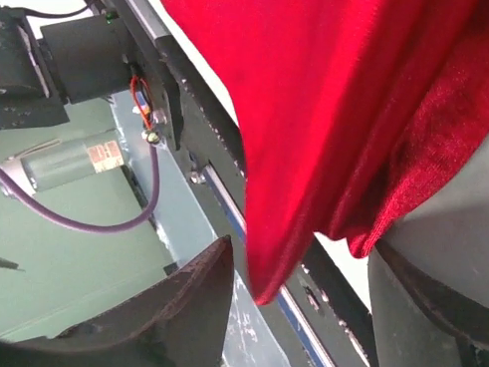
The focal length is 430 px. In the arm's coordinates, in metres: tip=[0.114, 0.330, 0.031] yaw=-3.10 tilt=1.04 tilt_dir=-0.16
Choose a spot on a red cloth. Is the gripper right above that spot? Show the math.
Red cloth: pixel (370, 53)
Where the gripper would land: (300, 246)
Offset right in the image ≈ 0.018 m
Offset up in the image ≈ 0.074 m
Image right, in the arm's axes = (cos(yaw), sin(yaw)) = (cos(-3.10), sin(-3.10)) = (-0.999, -0.042)
Image up, in the arm's axes = (-sin(yaw), cos(yaw)) = (0.042, -0.999)
Move = offset right · image right + offset up · image up = 0.018 · (-0.999, -0.042) + 0.074 · (0.042, -0.999) = (-0.015, -0.075) m
Target = tip + move = (0.114, 0.330) + (-0.015, -0.075) = (0.099, 0.255) m
Distance to move = √((-0.015)² + (-0.075)²) = 0.076 m
Lined up (within 0.02 m)? 0.076 ≥ 0.02, so no
